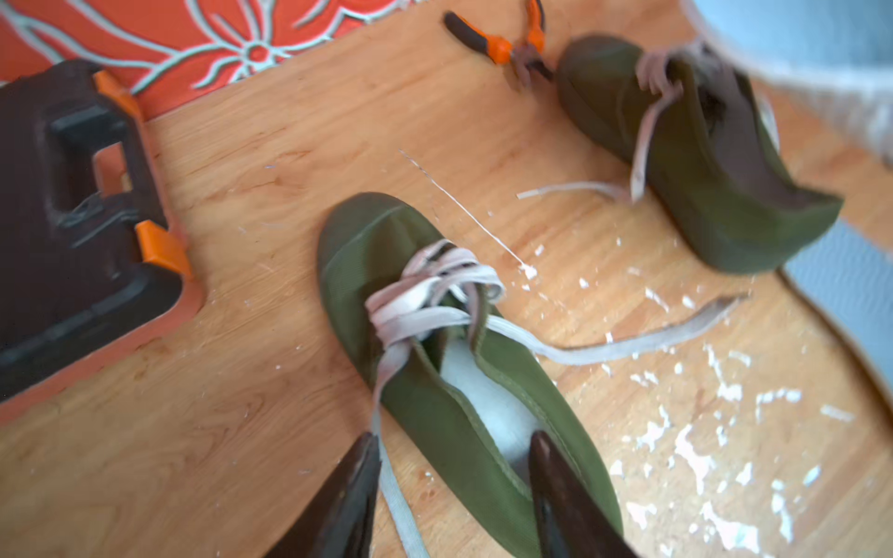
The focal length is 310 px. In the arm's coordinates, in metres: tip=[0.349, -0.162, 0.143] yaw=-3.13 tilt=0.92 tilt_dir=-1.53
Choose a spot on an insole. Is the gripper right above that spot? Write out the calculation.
Insole: at (509, 423)
Spot straight below the gripper: (458, 441)
Error right in the picture ≈ 0.029 m
Error up in the picture ≈ 0.008 m
Picture right, in the arm's axes = (cos(yaw), sin(yaw)) = (cos(-3.13), sin(-3.13)) = (-1.000, -0.012)
Picture up, in the arm's axes = (-sin(yaw), cos(yaw)) = (0.012, -1.000)
Move = error right × picture right + error up × picture up = 0.029 × (-1.000, -0.012) + 0.008 × (0.012, -1.000) = (-0.029, -0.008) m
Goal = tip + move = (0.349, -0.162) + (-0.029, -0.008) = (0.320, -0.170) m
Length of the move = √((-0.029)² + (-0.008)²) = 0.030 m
Lined up (within 0.02 m)? 0.030 ≥ 0.02, so no
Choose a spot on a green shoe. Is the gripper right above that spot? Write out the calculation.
Green shoe: at (749, 217)
Spot straight below the gripper: (458, 441)
Error right in the picture ≈ 0.196 m
Error up in the picture ≈ 0.123 m
Picture right, in the arm's axes = (cos(yaw), sin(yaw)) = (cos(-3.13), sin(-3.13)) = (-1.000, -0.012)
Picture up, in the arm's axes = (-sin(yaw), cos(yaw)) = (0.012, -1.000)
Move = error right × picture right + error up × picture up = 0.196 × (-1.000, -0.012) + 0.123 × (0.012, -1.000) = (-0.195, -0.125) m
Goal = tip + move = (0.349, -0.162) + (-0.195, -0.125) = (0.154, -0.287) m
Length of the move = √((-0.195)² + (-0.125)²) = 0.232 m
Lined up (within 0.02 m)? 0.232 ≥ 0.02, so no
